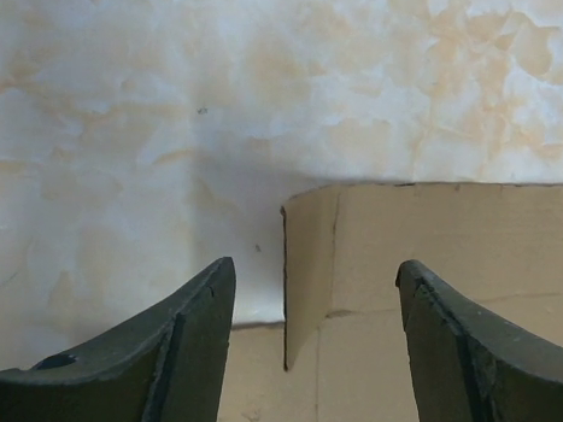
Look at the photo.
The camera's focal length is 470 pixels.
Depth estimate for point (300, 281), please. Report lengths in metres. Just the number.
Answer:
0.201
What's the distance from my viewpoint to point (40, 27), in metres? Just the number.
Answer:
0.165
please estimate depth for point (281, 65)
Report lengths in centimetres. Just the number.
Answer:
19.1
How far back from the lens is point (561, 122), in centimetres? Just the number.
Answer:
23.9
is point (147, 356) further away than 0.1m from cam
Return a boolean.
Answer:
False
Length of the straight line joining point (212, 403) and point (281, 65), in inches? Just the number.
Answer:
5.1
